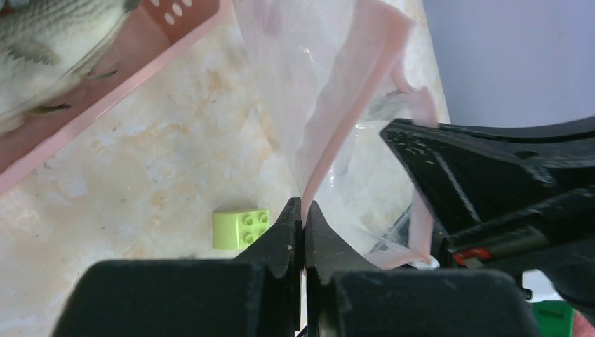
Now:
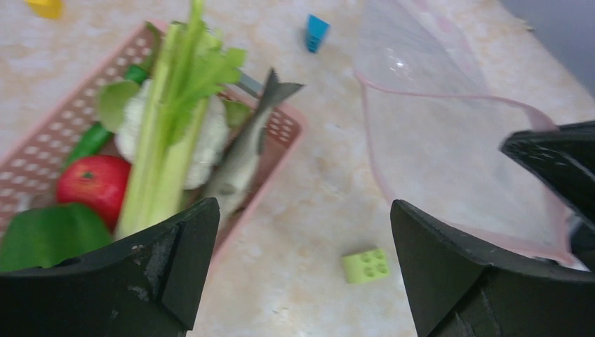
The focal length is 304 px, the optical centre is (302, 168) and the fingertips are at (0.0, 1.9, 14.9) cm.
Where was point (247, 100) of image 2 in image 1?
out of view
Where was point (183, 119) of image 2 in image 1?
out of view
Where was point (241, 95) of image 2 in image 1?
out of view
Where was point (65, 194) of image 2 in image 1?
out of view
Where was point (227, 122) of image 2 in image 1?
out of view
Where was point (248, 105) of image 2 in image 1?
out of view
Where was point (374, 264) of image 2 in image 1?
[256, 228]
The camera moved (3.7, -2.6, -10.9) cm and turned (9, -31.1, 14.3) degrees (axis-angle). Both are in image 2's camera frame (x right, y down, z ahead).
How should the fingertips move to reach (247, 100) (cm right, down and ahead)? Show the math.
Match in image 1: out of view, so can't triangulate
Depth ≈ 34.0 cm
Right of the camera = (x − centre x) × depth ÷ focal length = (247 − 302) × 34.0 ÷ 304 = -6.2 cm
Down from the camera = (y − centre y) × depth ÷ focal length = (100 − 168) × 34.0 ÷ 304 = -7.6 cm
Offset = (right, down, depth) − fingertips = (-6.2, -7.6, 34.0) − (0.0, 1.9, 14.9) = (-6.2, -9.5, 19.1) cm
Between the fingers? no
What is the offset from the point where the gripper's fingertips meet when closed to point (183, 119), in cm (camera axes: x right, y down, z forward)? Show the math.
Match in image 1: out of view, so can't triangulate
Depth ≈ 25.9 cm
Right of the camera = (x − centre x) × depth ÷ focal length = (183 − 302) × 25.9 ÷ 304 = -10.1 cm
Down from the camera = (y − centre y) × depth ÷ focal length = (119 − 168) × 25.9 ÷ 304 = -4.2 cm
Offset = (right, down, depth) − fingertips = (-10.1, -4.2, 25.9) − (0.0, 1.9, 14.9) = (-10.1, -6.1, 11.0) cm
Between the fingers? no
